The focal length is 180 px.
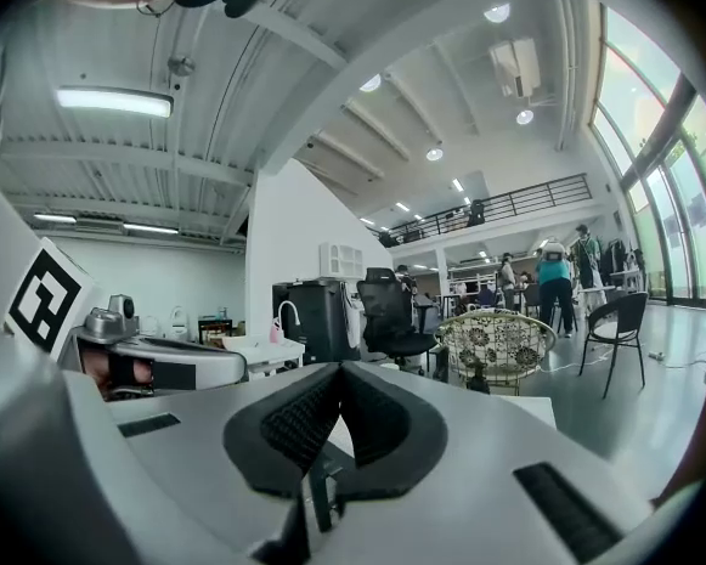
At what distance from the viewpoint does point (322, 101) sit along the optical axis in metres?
1.044

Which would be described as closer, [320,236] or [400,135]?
[320,236]

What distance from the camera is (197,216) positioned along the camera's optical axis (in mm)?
2805

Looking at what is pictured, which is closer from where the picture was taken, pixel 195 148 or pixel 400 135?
pixel 195 148

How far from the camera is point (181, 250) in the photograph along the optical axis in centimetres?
343.3

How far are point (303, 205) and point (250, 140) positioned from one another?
1.649 m

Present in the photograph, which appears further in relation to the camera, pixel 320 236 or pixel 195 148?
pixel 320 236

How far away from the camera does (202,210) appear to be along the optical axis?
9.104 ft

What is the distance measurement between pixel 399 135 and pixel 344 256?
471.0 centimetres

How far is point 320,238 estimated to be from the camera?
3416 mm

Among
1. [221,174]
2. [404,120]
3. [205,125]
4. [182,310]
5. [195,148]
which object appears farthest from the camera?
[404,120]

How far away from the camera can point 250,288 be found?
1.641 m

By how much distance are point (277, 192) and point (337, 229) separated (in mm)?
1917

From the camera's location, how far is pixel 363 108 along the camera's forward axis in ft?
12.692

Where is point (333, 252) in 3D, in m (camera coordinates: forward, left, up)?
(3.357, 0.360, 0.565)

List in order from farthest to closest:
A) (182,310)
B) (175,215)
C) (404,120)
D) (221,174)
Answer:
(404,120)
(182,310)
(175,215)
(221,174)

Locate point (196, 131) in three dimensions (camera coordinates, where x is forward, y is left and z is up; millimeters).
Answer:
(1202, 1671, 1606)

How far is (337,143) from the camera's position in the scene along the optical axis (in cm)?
492.4

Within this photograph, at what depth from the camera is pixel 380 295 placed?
72.65 inches

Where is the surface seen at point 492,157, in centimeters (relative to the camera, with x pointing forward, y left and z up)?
(402.4, -419.7, 361.5)

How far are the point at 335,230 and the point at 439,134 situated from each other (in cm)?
468.5

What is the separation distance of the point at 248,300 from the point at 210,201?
7.707 feet

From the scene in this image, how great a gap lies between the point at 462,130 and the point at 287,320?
22.456 ft
